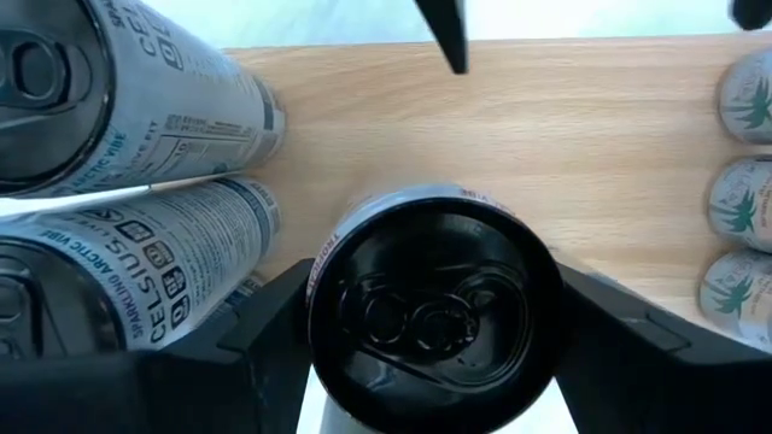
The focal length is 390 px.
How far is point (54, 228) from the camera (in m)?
0.089
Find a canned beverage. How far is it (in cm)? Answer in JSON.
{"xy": [122, 270], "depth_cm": 8.9}
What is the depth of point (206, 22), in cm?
26.4
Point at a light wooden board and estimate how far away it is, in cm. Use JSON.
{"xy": [574, 130], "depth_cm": 23.6}
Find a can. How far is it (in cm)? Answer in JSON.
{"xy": [436, 288], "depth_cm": 8.4}
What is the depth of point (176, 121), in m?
0.103
